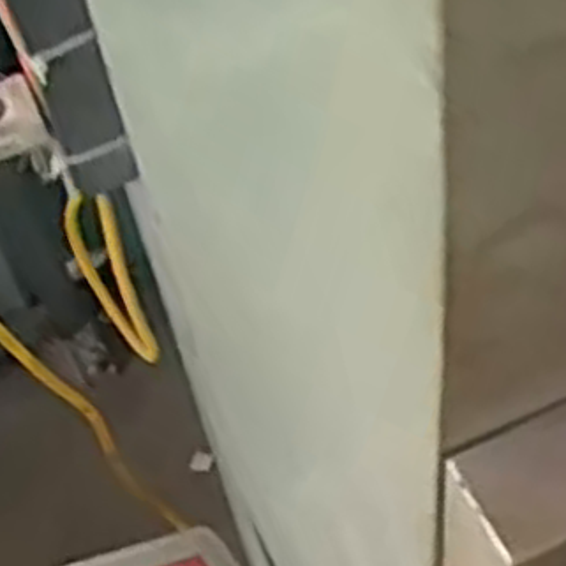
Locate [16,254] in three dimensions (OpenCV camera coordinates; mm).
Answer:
(-320, -33, 1599)

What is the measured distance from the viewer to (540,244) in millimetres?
253

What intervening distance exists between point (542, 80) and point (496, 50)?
1.5 centimetres

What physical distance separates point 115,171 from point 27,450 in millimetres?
1036

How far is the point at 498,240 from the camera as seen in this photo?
244mm

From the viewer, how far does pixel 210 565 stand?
3.005 feet

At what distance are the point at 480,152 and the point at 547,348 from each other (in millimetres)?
85

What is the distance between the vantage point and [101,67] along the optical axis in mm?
608

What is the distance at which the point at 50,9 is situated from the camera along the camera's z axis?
0.571 m

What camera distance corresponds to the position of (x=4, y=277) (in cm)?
162.3

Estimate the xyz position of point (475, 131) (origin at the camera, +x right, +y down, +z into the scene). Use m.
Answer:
(0.031, -0.025, 0.212)

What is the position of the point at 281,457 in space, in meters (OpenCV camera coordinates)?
(-0.001, 0.113, 0.841)

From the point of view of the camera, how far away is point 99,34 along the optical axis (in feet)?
1.947

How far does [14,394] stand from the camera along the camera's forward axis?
64.36 inches

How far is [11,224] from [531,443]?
1306 mm

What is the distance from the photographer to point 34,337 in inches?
63.92
